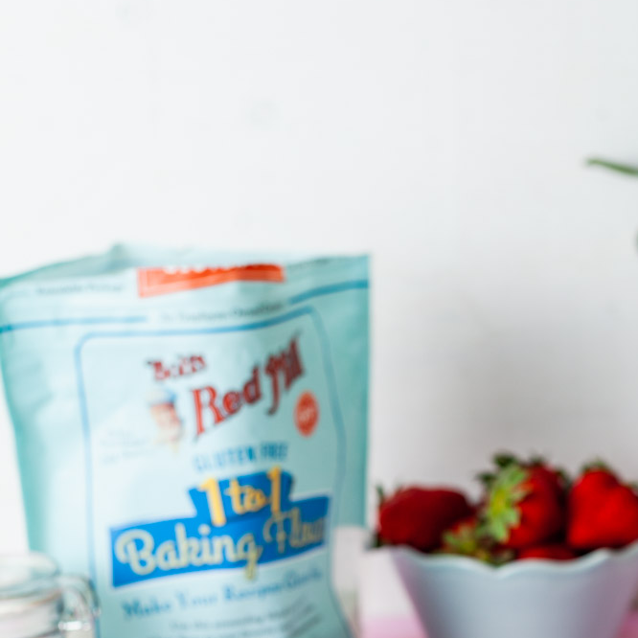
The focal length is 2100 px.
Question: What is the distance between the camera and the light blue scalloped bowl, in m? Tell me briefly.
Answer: 1.082m.

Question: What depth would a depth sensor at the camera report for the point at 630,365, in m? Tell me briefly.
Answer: Close to 1.217m.

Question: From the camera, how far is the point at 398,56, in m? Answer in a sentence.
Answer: The point at 398,56 sits about 1.157m away.

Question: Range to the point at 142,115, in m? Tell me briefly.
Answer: 1.156m from the camera.

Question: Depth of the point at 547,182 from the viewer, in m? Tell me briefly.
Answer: 1.181m, roughly.

